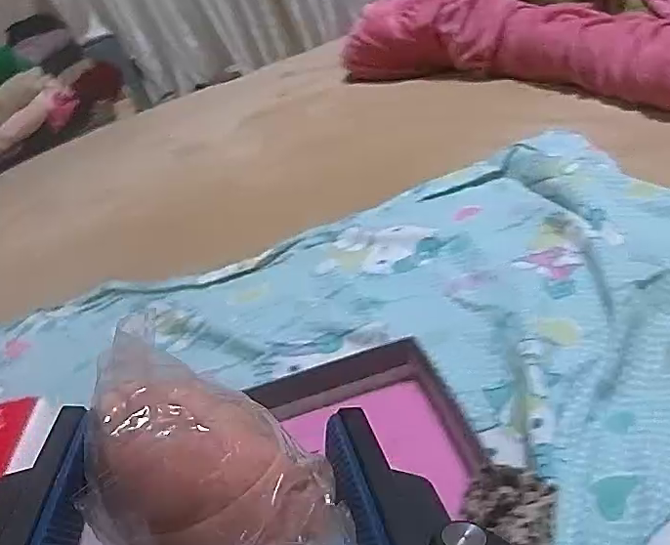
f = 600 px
Determine whether the wrapped toy at (x=202, y=484) is positioned at a distance of less than 0.6 ft from the camera. Write 1 for yes and 0 for no.
Answer:
1
I want to know how far pixel (x=146, y=72) is from the camera. Report lengths in feet. Use a full sentence.
Answer:
From where the picture was taken, pixel (x=146, y=72) is about 8.7 ft away.
Which object lies further away from the lens, pixel (x=331, y=59) or pixel (x=126, y=474)? Use a full sentence.
Answer:
Of pixel (x=331, y=59) and pixel (x=126, y=474), the one farther from the camera is pixel (x=331, y=59).
What distance separates pixel (x=14, y=7) from the camera (feet)? Use a full sentence.
Answer:
From the viewpoint of this photo, pixel (x=14, y=7) is 7.7 ft away.
Judging from the image, how far is pixel (x=244, y=23) from the wrapped toy at (x=202, y=484) (feet)? Use a full sentence.
Answer:
The distance of pixel (x=244, y=23) from the wrapped toy at (x=202, y=484) is about 9.5 ft.
When you look at this photo, can you tell me which of the two, pixel (x=244, y=23) or pixel (x=174, y=383), is positioned farther away from the camera that took it? Use a full sentence.
Answer:
Of pixel (x=244, y=23) and pixel (x=174, y=383), the one farther from the camera is pixel (x=244, y=23).
